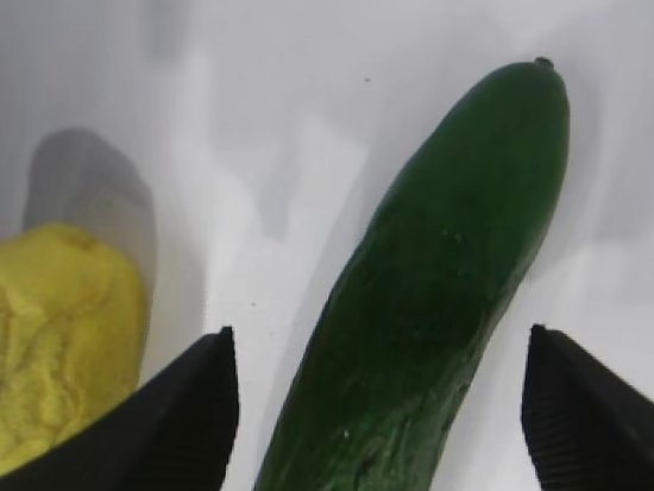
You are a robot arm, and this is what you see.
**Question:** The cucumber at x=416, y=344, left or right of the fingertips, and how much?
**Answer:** 8 millimetres to the right

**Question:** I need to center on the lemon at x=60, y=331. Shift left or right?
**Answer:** left

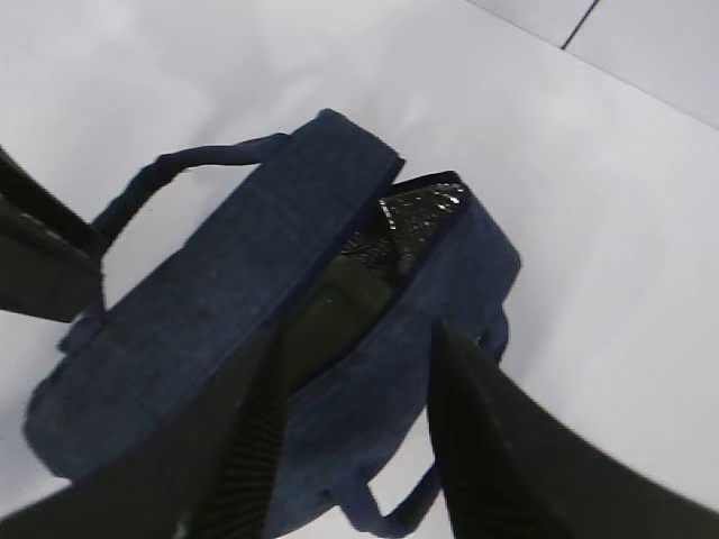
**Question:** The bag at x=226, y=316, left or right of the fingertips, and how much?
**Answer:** 54 millimetres to the left

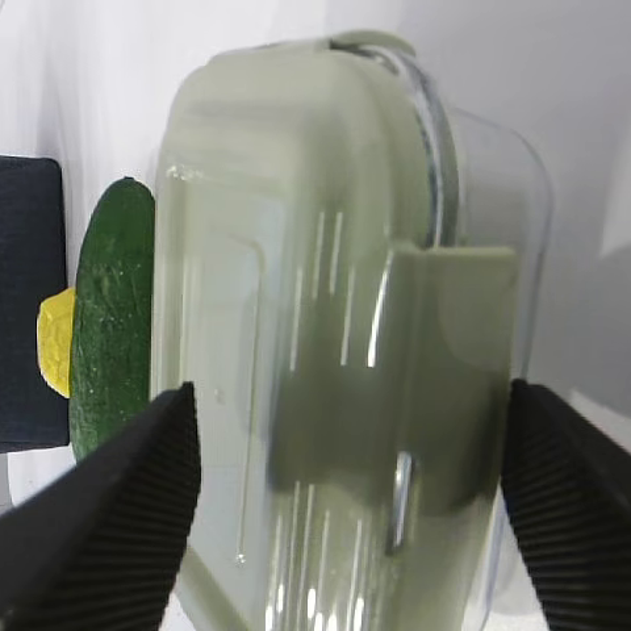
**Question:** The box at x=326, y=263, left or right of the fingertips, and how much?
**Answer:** 3 millimetres to the left

